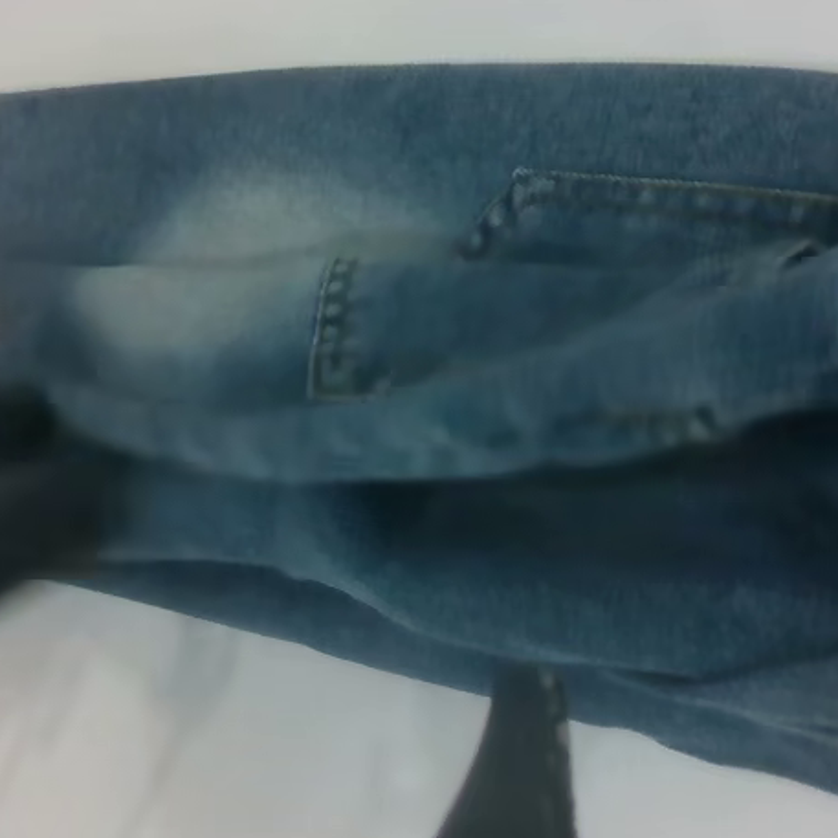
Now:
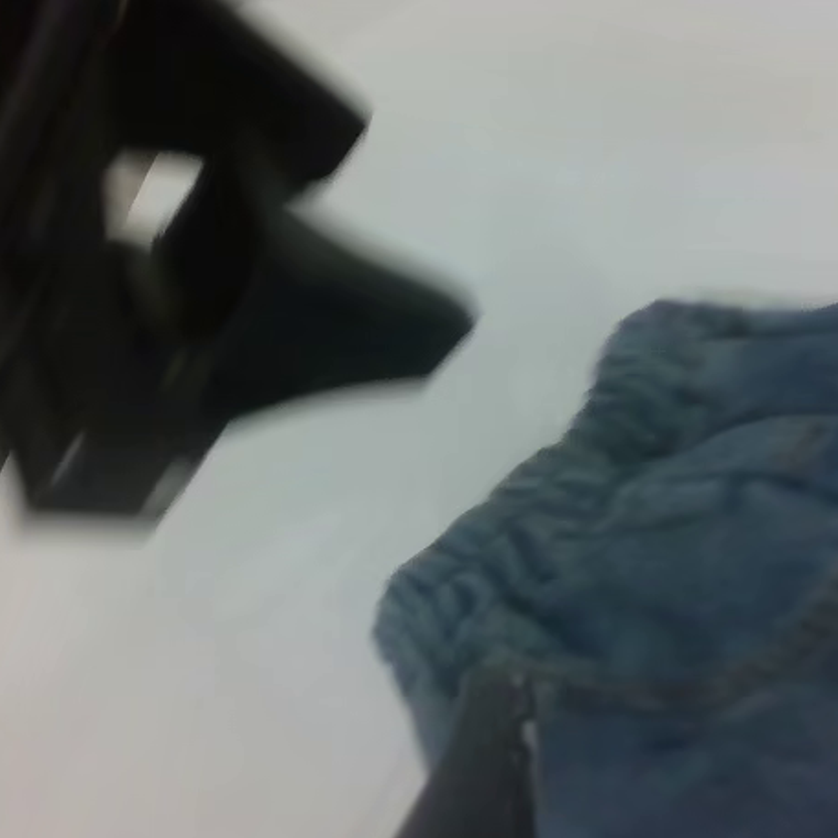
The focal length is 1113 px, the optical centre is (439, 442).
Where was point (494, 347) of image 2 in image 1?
out of view
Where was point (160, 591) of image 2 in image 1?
out of view
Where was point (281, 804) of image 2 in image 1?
out of view
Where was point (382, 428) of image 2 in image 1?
out of view
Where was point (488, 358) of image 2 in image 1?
out of view
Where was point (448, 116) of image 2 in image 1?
out of view
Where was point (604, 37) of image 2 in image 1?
out of view
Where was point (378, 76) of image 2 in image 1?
out of view
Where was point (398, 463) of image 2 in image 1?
out of view
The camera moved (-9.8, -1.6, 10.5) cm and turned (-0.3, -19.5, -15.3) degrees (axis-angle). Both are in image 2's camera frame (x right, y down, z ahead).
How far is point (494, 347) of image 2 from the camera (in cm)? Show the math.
Same point in image 1: out of view, so can't triangulate
Depth ≈ 41.3 cm
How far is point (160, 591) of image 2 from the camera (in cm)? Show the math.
Same point in image 1: out of view, so can't triangulate
Depth ≈ 53.6 cm
